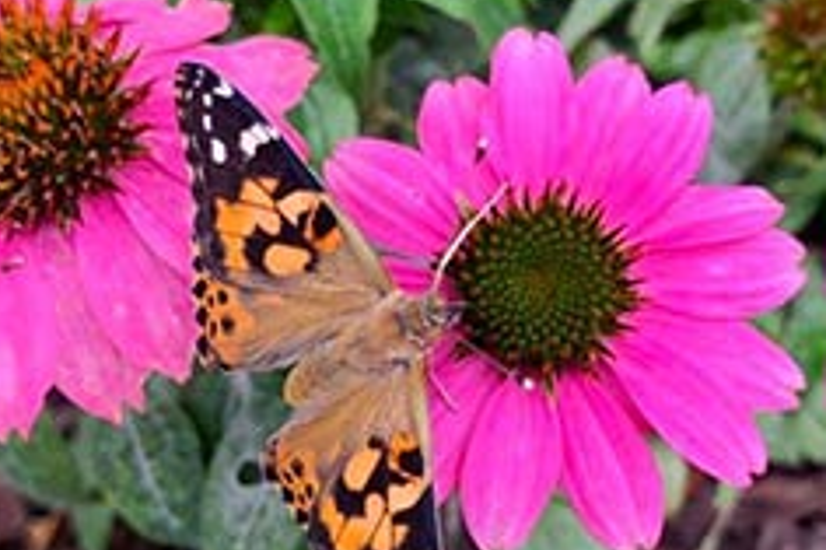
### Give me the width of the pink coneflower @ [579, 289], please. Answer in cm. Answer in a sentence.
From the image, the width of the pink coneflower @ [579, 289] is estimated at 4.7cm.

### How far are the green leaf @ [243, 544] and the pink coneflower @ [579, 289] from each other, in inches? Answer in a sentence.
A string stretched from the green leaf @ [243, 544] to the pink coneflower @ [579, 289] would measure 3.6in.

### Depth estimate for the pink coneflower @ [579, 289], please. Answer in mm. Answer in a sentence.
The pink coneflower @ [579, 289] is at a depth of 306mm.

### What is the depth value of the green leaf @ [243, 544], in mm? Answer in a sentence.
Seen from the camera, the green leaf @ [243, 544] lies at a depth of 387mm.

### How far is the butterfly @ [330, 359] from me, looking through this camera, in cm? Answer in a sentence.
From the lens, the butterfly @ [330, 359] is about 29.4cm away.

